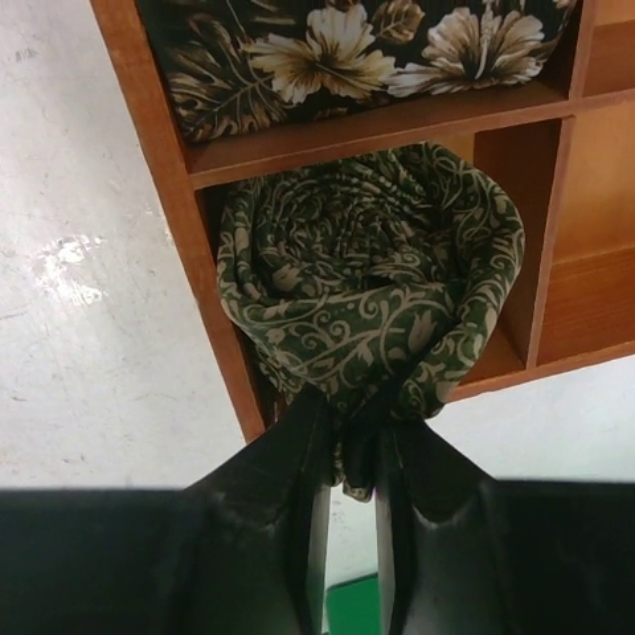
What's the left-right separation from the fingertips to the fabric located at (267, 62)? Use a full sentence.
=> The left/right gap between the gripper fingers and the fabric located at (267, 62) measures 1.4 cm left.
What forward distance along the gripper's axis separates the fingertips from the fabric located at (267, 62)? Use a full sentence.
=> Projected onto the approach axis, the distance from the fingertips to the fabric located at (267, 62) comes to 2.0 cm.
